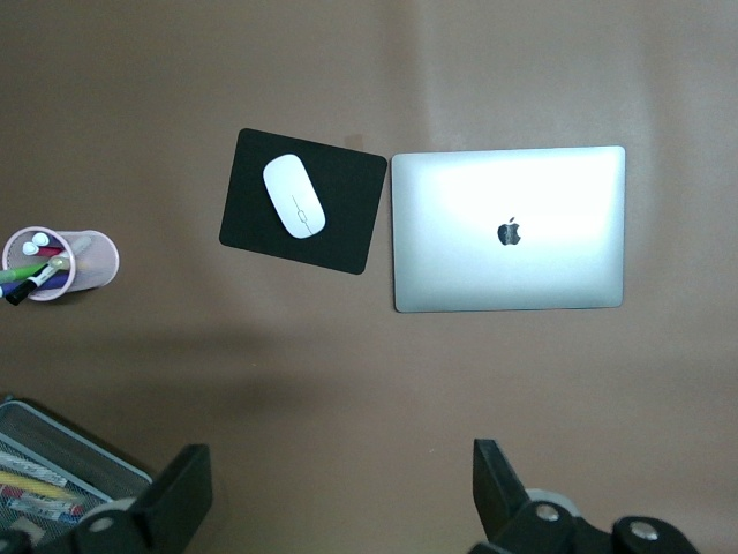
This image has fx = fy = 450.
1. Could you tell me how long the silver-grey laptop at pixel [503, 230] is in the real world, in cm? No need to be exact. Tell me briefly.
Looks like 30 cm.
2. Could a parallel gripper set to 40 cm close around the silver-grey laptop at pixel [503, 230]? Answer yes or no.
Yes
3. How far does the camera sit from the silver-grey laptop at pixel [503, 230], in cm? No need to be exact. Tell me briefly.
About 59 cm from the camera.
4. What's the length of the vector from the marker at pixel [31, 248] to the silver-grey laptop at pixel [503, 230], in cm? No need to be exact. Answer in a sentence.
That's roughly 57 cm.
